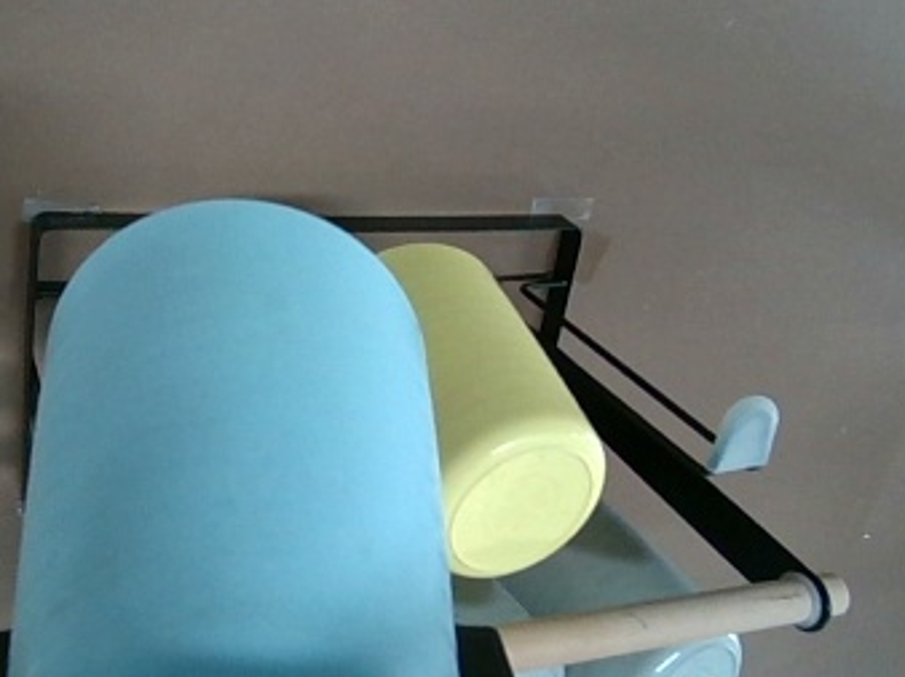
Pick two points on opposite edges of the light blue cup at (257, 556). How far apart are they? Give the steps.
Real size: about 5.6 cm
Endpoints: (22, 556), (443, 556)
Apparent size = 443 - 22 = 421 px
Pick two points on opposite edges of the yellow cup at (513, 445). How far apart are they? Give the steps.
Real size: about 9.2 cm
Endpoints: (472, 258), (539, 561)
Apparent size = sqrt((539 - 472)^2 + (561 - 258)^2) = 310 px
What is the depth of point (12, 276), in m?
0.380
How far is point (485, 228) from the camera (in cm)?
44.4
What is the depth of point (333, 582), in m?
0.122
